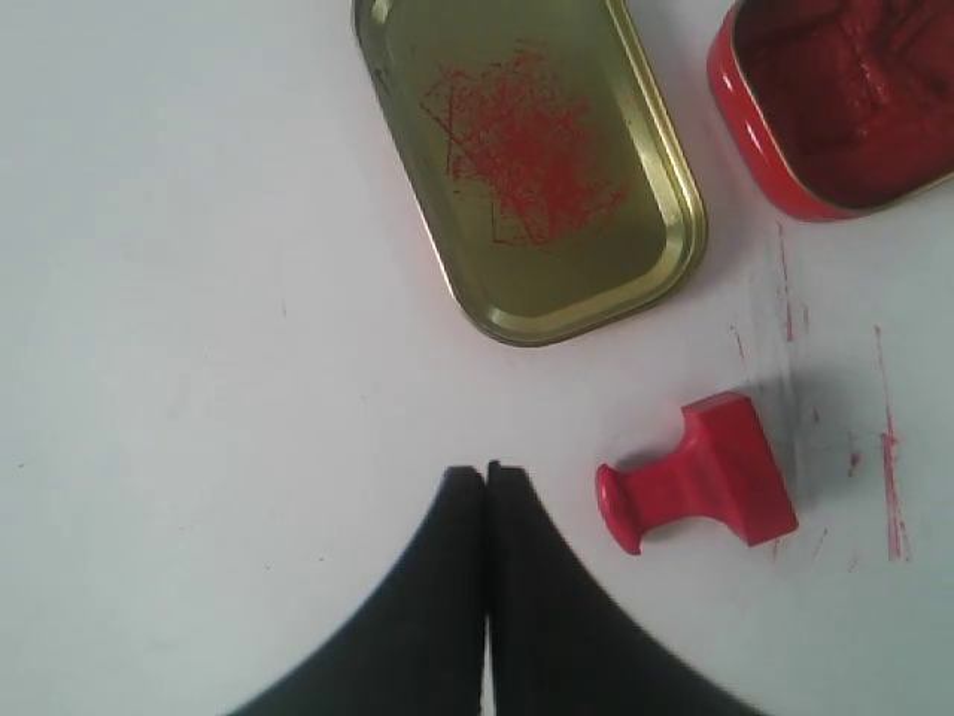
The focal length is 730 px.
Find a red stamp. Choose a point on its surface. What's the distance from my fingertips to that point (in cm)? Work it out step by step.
Where the fingertips would meet: pixel (484, 520), depth ≈ 12.0 cm
Red stamp: pixel (699, 490), depth ≈ 22.3 cm
Forward = object depth − fingertip depth = 22.3 − 12.0 = 10.3 cm
Right of the fingertips ≈ 6.6 cm
Down from the fingertips ≈ 1.8 cm
Total distance = √(forward² + right² + down²) = √(10.3² + 6.6² + 1.8²) = 12.4 cm
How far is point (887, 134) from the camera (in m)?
0.241
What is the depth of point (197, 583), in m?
0.221
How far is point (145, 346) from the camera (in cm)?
22.6
